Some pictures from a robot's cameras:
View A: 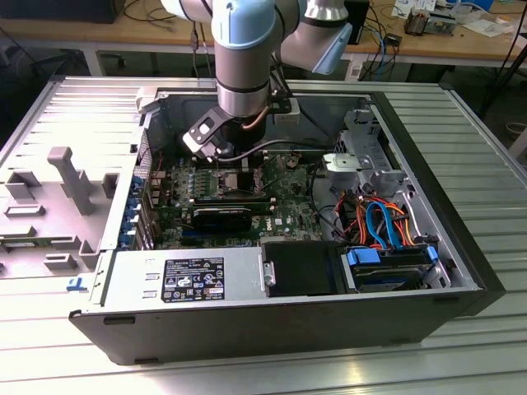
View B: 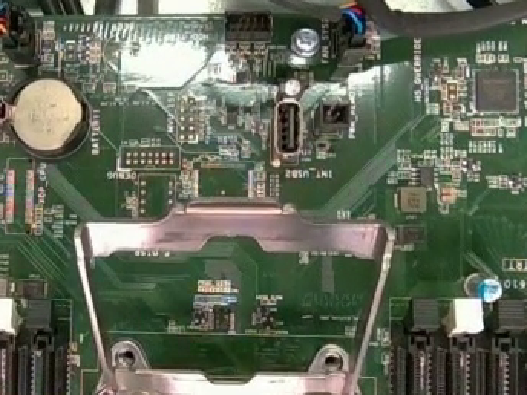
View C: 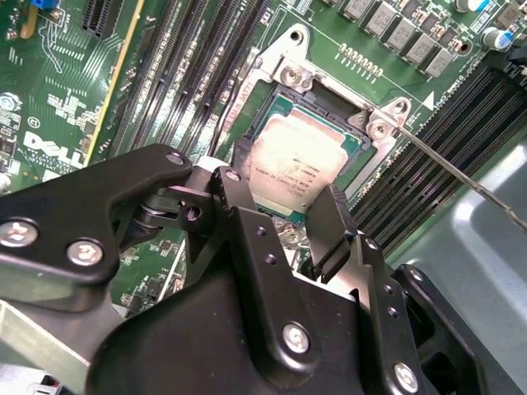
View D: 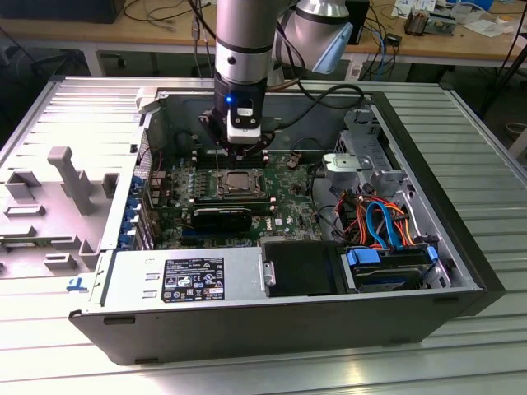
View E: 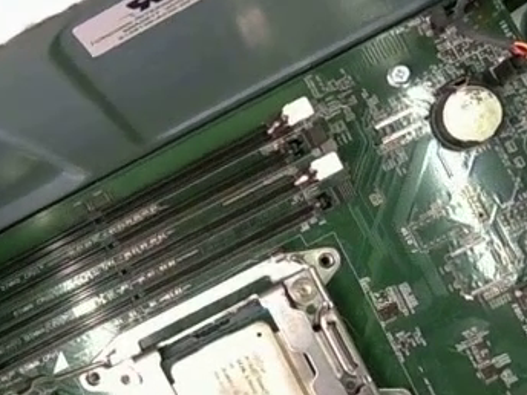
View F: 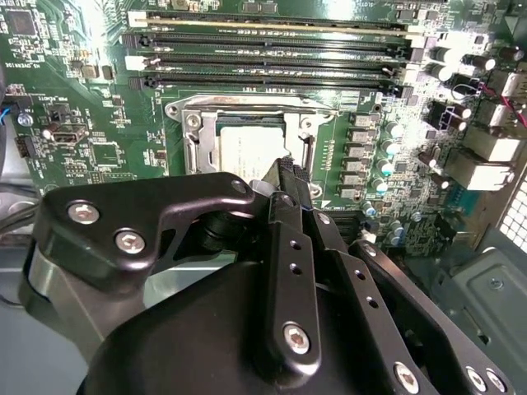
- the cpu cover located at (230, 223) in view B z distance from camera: 11 cm
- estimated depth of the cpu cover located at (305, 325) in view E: 21 cm
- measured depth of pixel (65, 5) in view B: 18 cm
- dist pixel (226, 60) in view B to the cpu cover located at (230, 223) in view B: 7 cm
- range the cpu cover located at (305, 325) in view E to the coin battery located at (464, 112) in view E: 9 cm
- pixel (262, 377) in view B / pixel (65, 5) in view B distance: 12 cm
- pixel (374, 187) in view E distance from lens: 22 cm
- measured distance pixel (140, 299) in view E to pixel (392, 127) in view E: 11 cm
